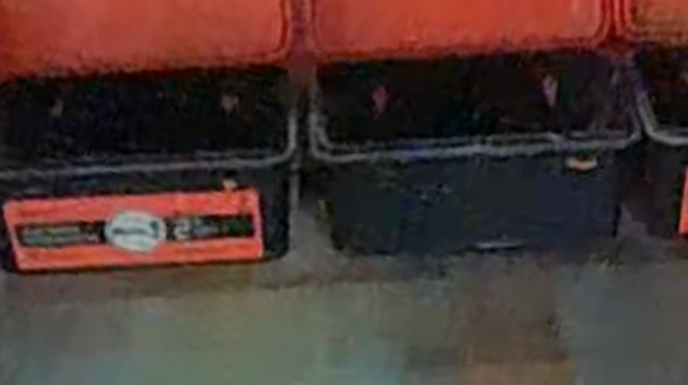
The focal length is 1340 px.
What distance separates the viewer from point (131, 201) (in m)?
0.588

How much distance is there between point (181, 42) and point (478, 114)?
144 mm

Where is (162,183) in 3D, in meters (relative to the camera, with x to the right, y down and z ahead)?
(-0.080, -0.004, 0.595)

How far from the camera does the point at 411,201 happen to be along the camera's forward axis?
0.609 meters

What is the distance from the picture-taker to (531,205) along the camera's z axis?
0.603 metres

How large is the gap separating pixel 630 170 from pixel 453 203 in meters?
0.081

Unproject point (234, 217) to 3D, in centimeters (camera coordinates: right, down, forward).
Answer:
(-4.8, 1.1, 59.0)

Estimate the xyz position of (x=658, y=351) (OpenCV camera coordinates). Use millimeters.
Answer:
(140, 71, 591)

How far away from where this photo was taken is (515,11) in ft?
2.068

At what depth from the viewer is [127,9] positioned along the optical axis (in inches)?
24.90

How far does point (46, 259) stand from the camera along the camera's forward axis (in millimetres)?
600

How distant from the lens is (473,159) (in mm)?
603

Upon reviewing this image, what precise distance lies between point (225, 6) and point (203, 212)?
0.345 ft

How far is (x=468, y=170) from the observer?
1.986 feet

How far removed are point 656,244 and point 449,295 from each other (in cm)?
9.7

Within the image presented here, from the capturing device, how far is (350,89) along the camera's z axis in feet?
2.043

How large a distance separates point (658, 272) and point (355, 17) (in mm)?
184

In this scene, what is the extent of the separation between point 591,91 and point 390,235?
11.4 cm
